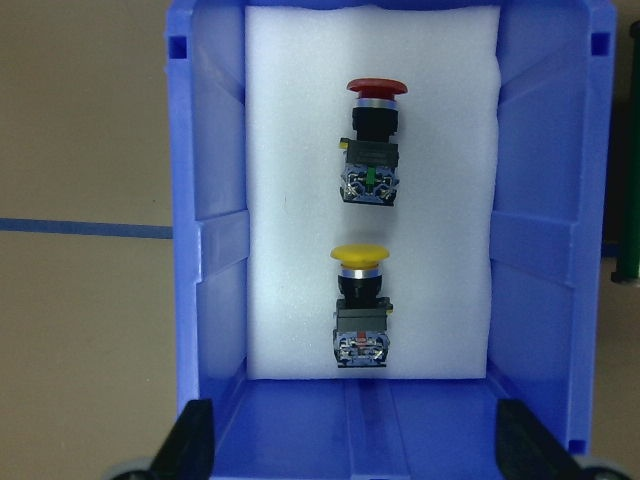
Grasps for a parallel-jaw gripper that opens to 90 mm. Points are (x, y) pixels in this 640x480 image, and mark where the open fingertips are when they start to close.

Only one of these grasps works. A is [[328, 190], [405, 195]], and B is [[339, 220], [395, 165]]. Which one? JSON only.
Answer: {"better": "A", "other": "finger_hits_object"}

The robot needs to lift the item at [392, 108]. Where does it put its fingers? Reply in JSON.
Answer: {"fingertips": [[324, 142], [410, 149]]}

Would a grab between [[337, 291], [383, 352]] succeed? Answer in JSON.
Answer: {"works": false, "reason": "blocked"}

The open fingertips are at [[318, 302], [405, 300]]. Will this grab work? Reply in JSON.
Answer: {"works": true}

